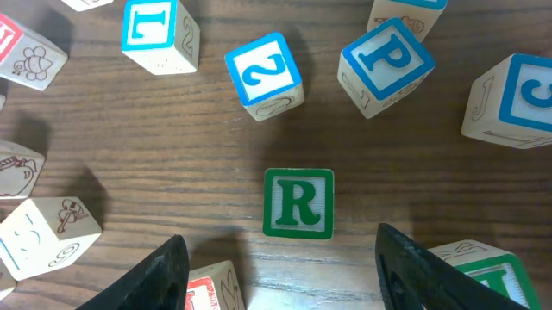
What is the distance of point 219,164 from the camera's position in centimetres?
16.0

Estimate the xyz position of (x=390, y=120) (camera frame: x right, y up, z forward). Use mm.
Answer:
(62, 18, 148)

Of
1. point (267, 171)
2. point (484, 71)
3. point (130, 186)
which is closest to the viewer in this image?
point (267, 171)

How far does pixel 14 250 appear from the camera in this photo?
13.8cm

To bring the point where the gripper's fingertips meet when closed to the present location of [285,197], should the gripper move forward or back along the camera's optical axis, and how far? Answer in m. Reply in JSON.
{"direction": "forward", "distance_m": 0.026}

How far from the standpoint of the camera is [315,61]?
0.523 ft

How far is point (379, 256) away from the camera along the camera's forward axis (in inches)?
3.59

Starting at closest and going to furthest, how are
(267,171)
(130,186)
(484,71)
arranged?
(267,171), (484,71), (130,186)

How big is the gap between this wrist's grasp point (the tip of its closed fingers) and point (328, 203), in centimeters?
3.5

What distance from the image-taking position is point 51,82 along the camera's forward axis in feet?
0.612

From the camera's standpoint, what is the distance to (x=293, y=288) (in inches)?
5.67

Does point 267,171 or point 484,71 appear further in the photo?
point 484,71

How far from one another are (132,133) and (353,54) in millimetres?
135

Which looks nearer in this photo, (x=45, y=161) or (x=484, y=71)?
(x=484, y=71)

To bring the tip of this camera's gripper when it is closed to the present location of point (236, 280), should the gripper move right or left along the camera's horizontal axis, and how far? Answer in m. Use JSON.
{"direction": "left", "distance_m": 0.019}

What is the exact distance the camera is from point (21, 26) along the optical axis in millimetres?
165

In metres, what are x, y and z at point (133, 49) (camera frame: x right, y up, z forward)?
(-0.072, 0.054, 0.144)

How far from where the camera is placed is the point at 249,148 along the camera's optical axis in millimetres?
158

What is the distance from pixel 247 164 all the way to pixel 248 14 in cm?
9.3

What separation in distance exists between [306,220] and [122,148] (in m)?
0.123

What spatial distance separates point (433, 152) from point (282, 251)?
0.093m

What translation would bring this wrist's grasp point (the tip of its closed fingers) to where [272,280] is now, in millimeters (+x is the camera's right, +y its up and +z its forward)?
(0, -32, 52)

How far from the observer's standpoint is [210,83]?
16.8 cm

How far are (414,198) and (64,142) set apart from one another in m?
0.211

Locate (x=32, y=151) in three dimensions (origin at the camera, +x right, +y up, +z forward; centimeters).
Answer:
(-15.3, 0.2, 17.6)

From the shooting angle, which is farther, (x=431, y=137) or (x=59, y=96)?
(x=59, y=96)

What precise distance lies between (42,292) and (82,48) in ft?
0.511
